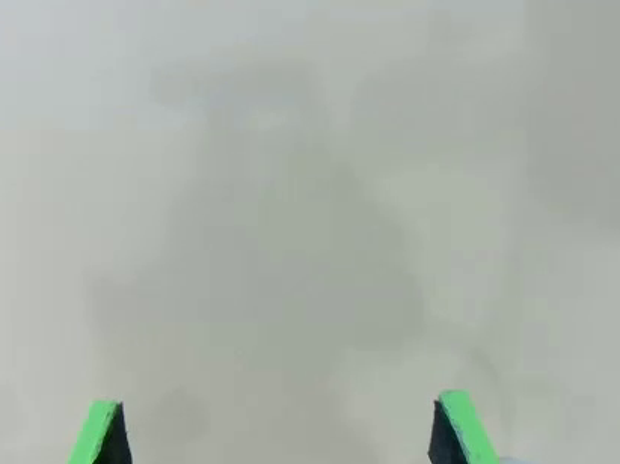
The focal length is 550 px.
est. distance the tan tabletop at (282, 116) to the spot at pixel (177, 64) (mm):
65
camera range to the tan tabletop at (282, 116) (mm):
268
the spot at pixel (177, 64) distance from viewpoint (mm):
276
range the spot at pixel (288, 326) to the spot at pixel (112, 89) (mm):
157
camera-to-spot at pixel (131, 413) distance (mm):
248
the spot at pixel (394, 56) depth (mm):
270
depth to the spot at pixel (52, 9) (mm):
287
